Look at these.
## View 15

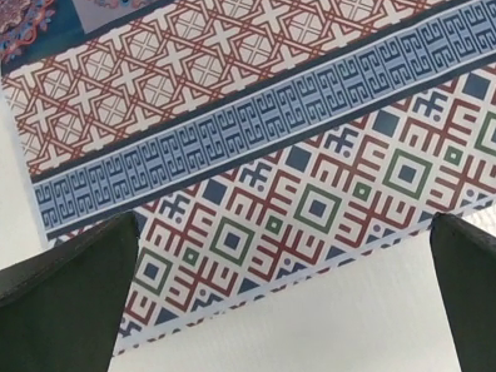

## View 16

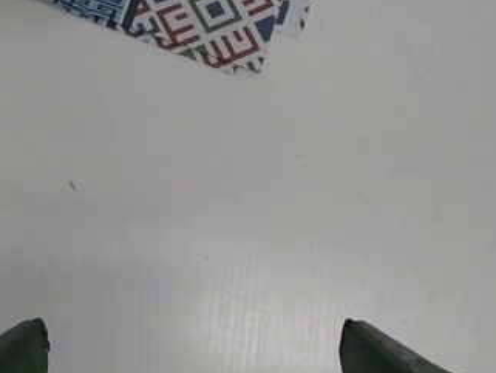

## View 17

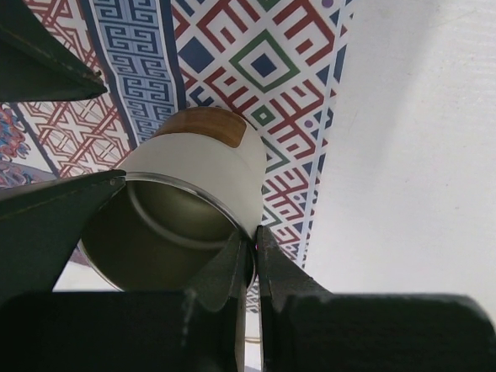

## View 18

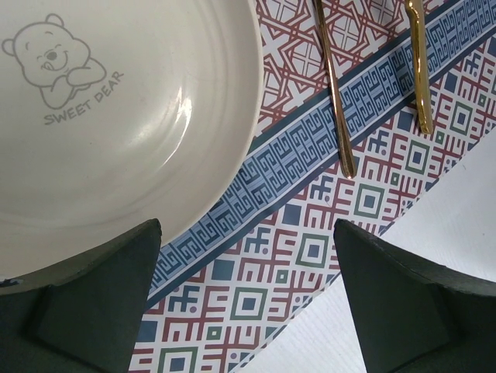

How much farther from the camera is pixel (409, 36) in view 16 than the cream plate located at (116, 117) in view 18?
237 mm.
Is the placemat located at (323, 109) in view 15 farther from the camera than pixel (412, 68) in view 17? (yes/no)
Yes.
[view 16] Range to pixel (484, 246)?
Around 385 mm.
